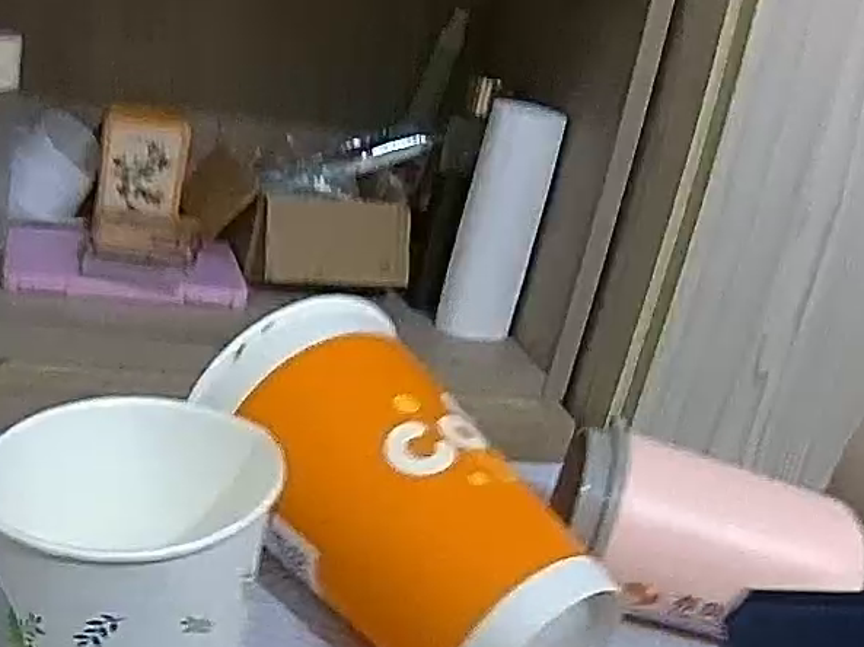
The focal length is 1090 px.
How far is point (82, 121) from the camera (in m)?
0.856
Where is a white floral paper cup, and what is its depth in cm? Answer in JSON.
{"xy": [124, 512], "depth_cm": 27.5}
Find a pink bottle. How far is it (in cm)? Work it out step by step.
Location: (689, 532)
Opposite edges: (679, 628), (733, 466)
Size in the image = sqrt((733 - 679)**2 + (628 - 466)**2) = 171 px
Actual size ~ 6.0 cm
Distance = focal length * actual size / size in the image = 1090 * 6.0 / 171 = 38.2 cm
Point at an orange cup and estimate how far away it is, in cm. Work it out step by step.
Location: (398, 512)
Opposite edges: (315, 592), (487, 443)
Size in the image = sqrt((487 - 315)**2 + (592 - 443)**2) = 228 px
Actual size ~ 6.8 cm
Distance = focal length * actual size / size in the image = 1090 * 6.8 / 228 = 32.5 cm
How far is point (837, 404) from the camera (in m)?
0.774
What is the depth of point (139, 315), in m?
0.743
